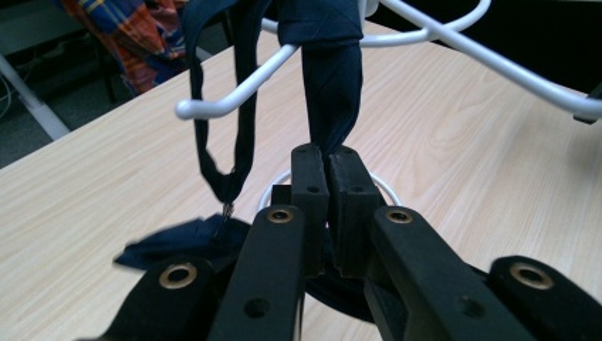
Operator: closer one? the surface at (344,210) / the surface at (389,71)
Robot: The surface at (344,210).
Operator: Estimate the camera's range to the surface at (391,212). No need to be exact.
Robot: About 3 in.
Operator: I'm wondering how far the surface at (391,212) is from the surface at (298,263). No need to be exact.
Robot: About 1 in.
